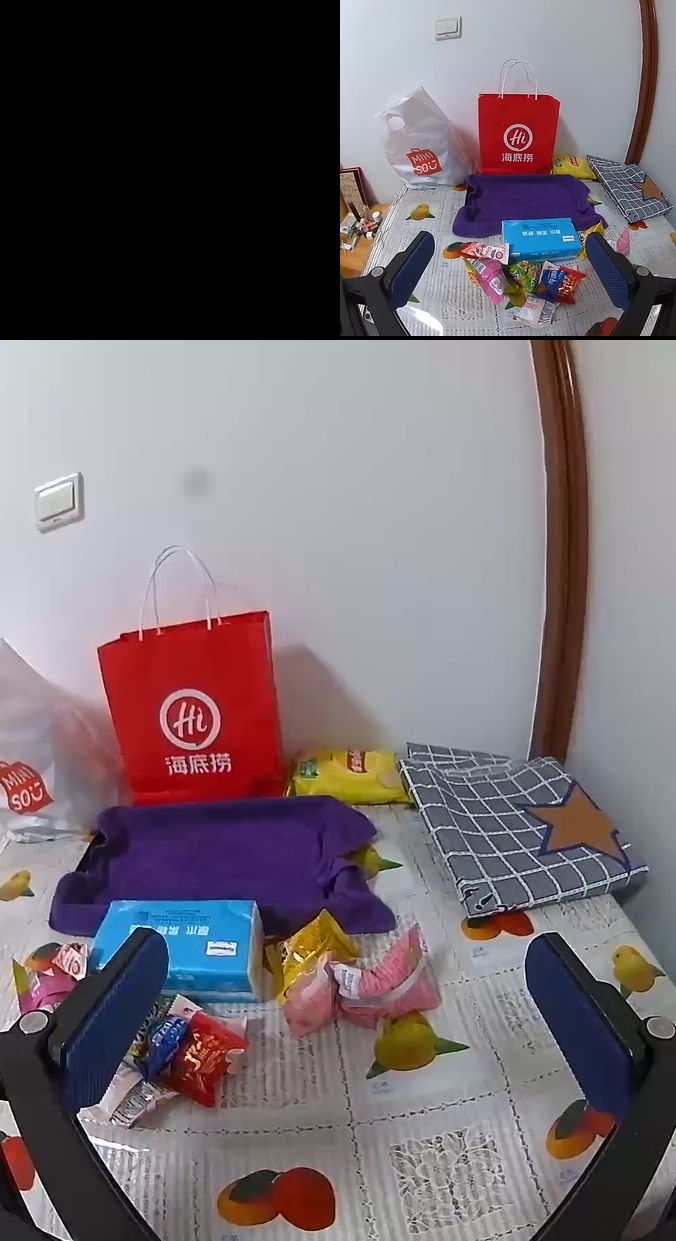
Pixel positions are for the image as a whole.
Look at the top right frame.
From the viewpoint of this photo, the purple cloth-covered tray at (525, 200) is 51.0 cm away.
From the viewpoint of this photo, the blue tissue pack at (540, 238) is 32.5 cm away.
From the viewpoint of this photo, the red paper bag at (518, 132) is 51.2 cm away.
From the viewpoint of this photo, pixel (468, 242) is 37.5 cm away.
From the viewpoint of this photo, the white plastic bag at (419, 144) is 43.7 cm away.
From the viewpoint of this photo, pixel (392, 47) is 43.2 cm away.
